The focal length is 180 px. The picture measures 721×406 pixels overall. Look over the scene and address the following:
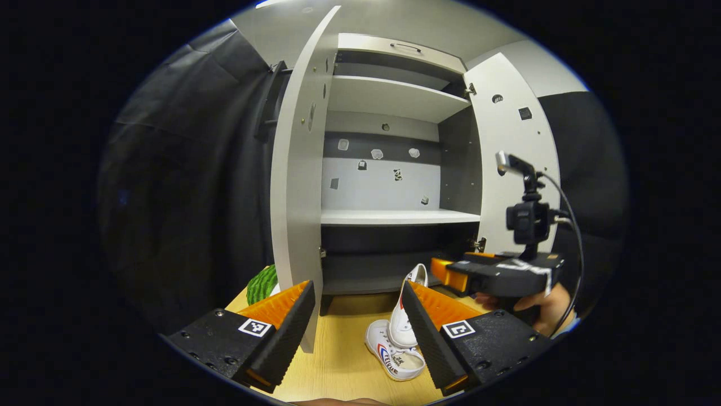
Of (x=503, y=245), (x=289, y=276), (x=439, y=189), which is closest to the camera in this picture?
(x=289, y=276)

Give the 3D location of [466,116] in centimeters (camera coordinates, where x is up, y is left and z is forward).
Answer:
(36.6, -38.7, 49.1)

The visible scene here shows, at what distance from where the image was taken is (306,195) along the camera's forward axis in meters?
0.224

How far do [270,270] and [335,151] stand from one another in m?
0.521

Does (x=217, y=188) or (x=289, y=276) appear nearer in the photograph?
(x=289, y=276)

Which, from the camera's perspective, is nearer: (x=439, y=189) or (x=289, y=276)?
(x=289, y=276)

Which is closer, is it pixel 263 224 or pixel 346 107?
pixel 346 107

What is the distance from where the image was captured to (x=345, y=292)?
385 mm

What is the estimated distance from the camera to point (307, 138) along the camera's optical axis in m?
0.206

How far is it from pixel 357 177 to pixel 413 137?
30.9cm

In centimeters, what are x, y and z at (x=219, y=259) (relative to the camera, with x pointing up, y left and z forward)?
(-24.5, 56.3, 53.0)

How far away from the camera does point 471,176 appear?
50.9 centimetres

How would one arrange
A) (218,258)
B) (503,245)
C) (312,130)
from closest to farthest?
(312,130)
(503,245)
(218,258)

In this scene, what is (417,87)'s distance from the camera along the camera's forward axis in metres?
0.439

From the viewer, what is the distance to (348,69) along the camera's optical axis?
0.526 m

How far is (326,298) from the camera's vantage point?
0.411 metres

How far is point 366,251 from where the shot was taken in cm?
66.3

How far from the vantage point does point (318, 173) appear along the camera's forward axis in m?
0.342

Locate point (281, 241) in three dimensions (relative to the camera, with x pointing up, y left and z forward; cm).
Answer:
(-3.5, 6.6, 14.1)

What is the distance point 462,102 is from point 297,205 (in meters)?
0.666

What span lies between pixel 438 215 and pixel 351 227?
12.08 inches

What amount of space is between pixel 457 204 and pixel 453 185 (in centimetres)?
8.4

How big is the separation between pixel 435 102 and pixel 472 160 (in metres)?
0.276
